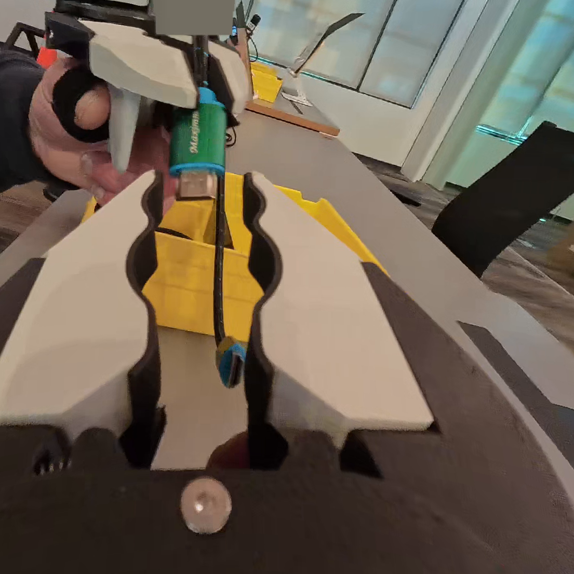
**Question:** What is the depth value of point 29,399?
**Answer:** approximately 6.2 cm

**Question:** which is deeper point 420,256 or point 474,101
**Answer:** point 474,101

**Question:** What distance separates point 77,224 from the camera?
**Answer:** approximately 46.9 cm

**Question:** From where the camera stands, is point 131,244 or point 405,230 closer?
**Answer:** point 131,244

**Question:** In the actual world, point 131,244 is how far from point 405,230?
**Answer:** approximately 92.9 cm

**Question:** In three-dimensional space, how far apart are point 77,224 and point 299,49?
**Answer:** approximately 505.0 cm

